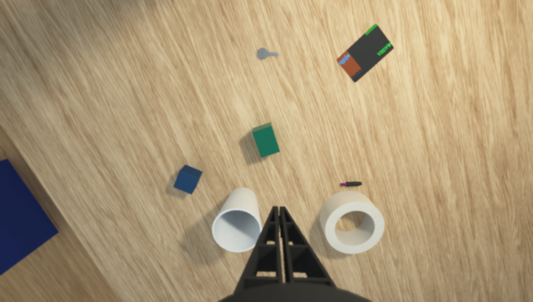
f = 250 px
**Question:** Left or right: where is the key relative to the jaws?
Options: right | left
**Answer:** left

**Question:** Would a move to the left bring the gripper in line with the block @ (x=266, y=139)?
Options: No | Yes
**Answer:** Yes

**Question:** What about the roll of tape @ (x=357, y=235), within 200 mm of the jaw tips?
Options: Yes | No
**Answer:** No

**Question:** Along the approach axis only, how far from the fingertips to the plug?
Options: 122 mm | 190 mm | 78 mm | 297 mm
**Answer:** 297 mm

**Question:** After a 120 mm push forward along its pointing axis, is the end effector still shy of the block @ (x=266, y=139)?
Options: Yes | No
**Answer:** Yes

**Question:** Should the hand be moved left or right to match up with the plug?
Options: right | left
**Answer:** right

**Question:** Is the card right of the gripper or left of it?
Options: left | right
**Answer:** right

